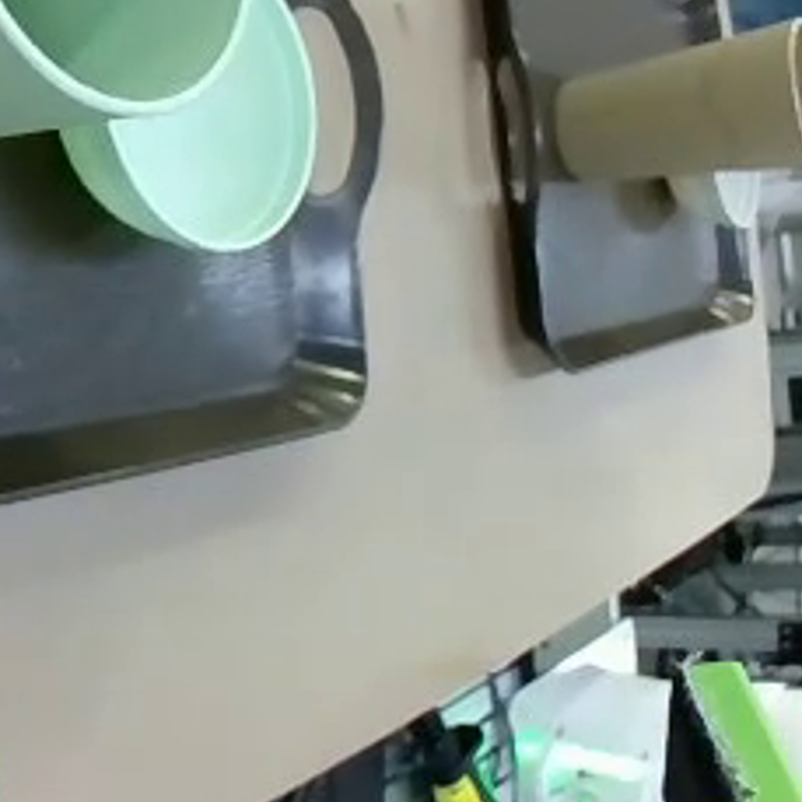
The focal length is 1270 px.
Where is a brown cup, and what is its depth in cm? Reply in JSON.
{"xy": [740, 103], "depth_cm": 67.8}
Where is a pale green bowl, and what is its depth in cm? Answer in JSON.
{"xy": [211, 173], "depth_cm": 46.4}
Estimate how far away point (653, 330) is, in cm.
83.9
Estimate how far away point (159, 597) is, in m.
0.479
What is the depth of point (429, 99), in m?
0.665
